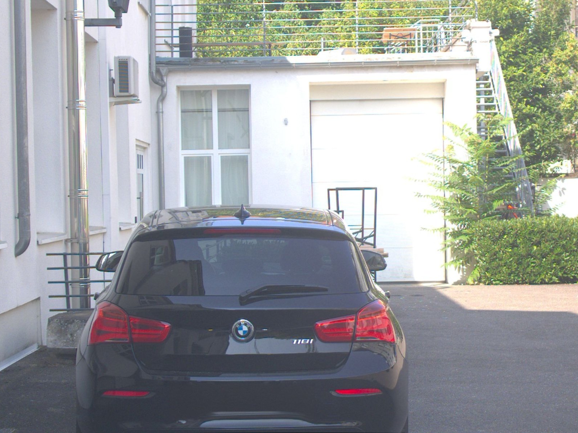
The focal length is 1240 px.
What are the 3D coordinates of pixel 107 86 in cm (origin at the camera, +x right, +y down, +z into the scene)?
(-235, -167, 1597)

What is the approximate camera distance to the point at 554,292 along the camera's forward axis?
18.6 metres

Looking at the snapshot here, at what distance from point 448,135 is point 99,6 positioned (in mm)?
9121

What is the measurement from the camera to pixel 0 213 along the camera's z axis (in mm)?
10443

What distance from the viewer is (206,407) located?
19.6ft

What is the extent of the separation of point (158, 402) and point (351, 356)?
95cm

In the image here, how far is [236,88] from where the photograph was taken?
881 inches

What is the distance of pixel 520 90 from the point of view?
32.8 meters

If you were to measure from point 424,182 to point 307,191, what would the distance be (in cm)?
227

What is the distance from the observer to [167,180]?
72.4ft

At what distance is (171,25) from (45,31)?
463 inches

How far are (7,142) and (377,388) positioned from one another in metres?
5.47

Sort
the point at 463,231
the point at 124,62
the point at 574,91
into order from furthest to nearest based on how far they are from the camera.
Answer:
the point at 574,91 → the point at 463,231 → the point at 124,62

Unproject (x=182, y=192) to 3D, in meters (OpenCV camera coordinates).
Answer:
(-1.89, -0.43, 22.02)

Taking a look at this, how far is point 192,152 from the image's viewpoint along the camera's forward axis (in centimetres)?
2239

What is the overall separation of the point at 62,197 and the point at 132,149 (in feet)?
18.6

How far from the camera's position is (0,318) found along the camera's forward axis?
1007cm

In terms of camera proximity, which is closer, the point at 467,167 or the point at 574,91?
the point at 467,167

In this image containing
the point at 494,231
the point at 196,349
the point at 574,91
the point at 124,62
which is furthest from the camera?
the point at 574,91

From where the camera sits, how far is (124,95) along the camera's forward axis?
16823 mm

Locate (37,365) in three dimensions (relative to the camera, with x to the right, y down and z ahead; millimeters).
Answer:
(-2220, 1304, 10905)

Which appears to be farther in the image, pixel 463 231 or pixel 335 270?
pixel 463 231
